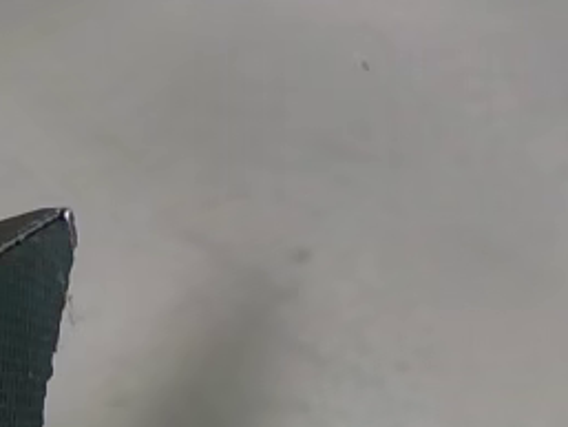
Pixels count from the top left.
Question: What depth would a depth sensor at the camera report for point (317, 357)? Tell me briefly.
Answer: 195 mm from the camera.

Question: Find the distance between point (531, 182) and the camera. Tell me briefly.
Answer: Maybe 237 mm.

Question: Looking at this photo, what's the depth of point (447, 40)? Tell me briefly.
Answer: 266 mm, roughly.

